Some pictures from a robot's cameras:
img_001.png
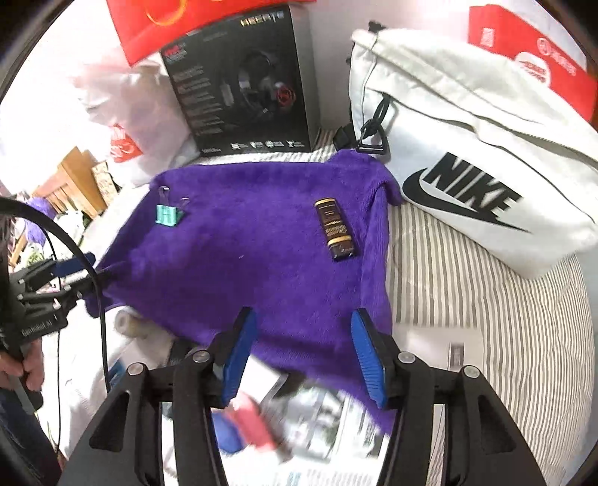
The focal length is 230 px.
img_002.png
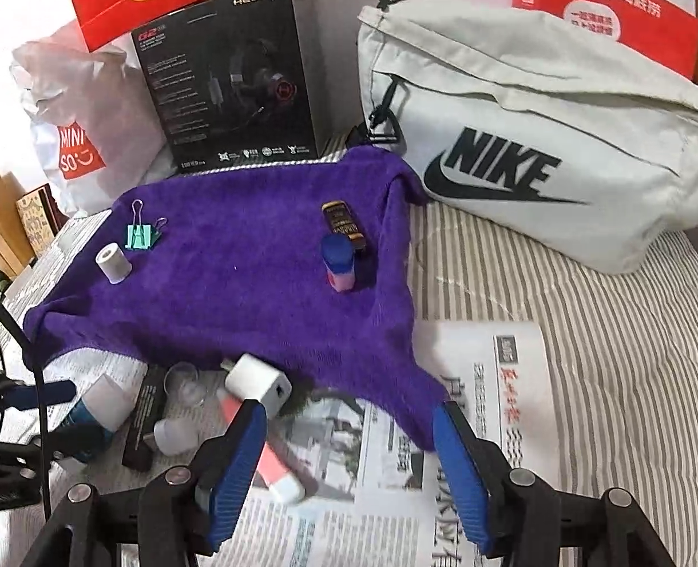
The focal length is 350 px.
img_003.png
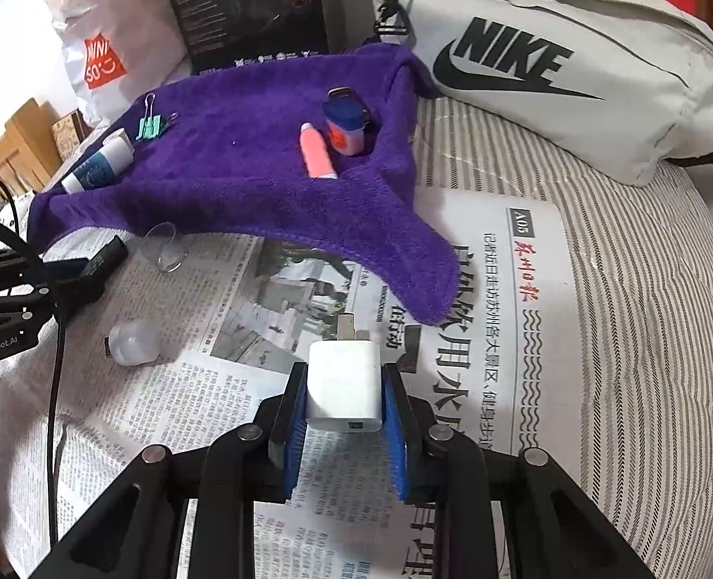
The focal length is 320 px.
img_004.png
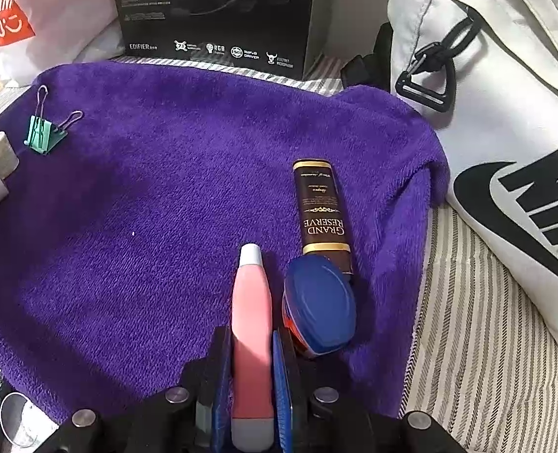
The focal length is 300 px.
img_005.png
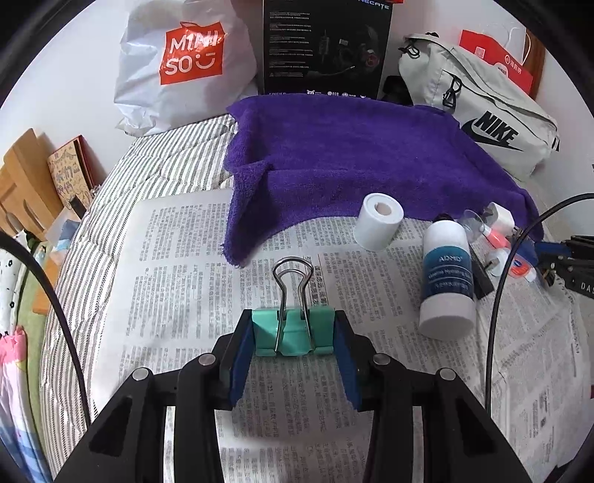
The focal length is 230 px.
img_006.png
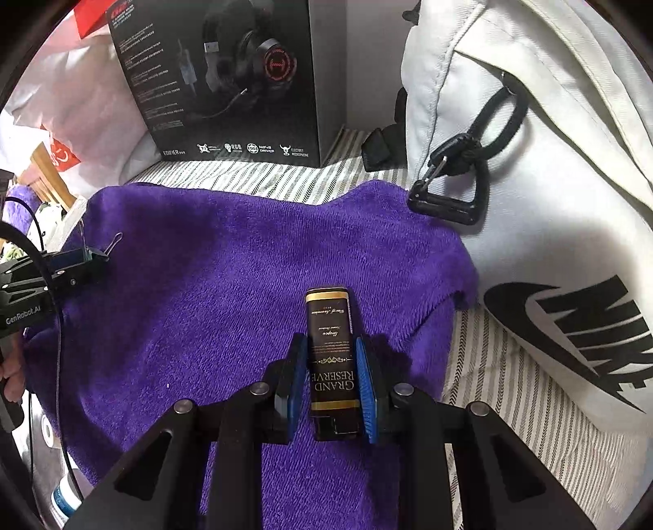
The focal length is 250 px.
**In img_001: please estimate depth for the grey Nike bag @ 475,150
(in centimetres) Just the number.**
14.1

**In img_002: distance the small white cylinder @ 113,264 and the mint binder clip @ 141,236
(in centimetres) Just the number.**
5.0

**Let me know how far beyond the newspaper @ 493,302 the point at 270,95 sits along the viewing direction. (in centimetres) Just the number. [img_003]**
13.2

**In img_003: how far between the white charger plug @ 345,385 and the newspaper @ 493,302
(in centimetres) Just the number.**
8.1

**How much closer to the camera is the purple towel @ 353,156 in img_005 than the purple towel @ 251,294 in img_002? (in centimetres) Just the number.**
4.9

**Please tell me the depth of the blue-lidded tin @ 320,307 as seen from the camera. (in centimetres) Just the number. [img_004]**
10.0

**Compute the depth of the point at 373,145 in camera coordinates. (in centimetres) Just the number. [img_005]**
23.7

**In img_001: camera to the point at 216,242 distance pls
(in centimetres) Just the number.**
24.5

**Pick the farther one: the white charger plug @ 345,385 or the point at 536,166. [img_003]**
point at 536,166

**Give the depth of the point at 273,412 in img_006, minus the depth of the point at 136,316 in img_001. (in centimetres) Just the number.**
-13.7

